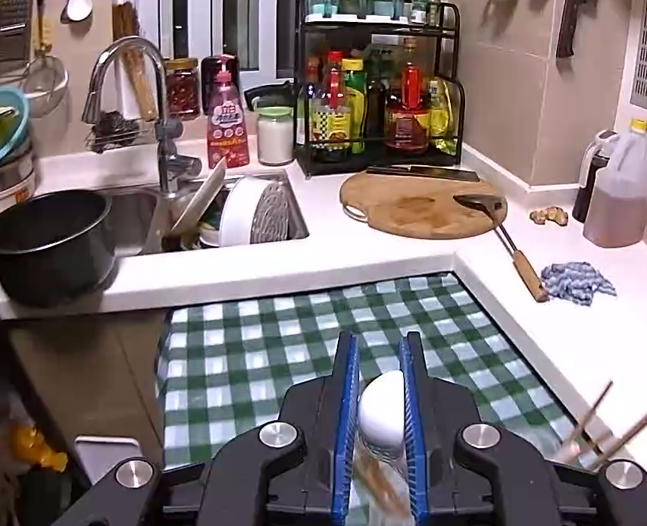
The distance between the camera and the green-checked table located at 259,342 comes out to 0.671 m.
The round cutting board located at 418,205 appears at a camera distance of 0.903 m.
Straight-line distance, the green-checked table located at 259,342 to the round cutting board located at 418,205: 0.430 m.
As far as I can tell, the blue cloth located at 577,283 is 0.640 m from the camera.
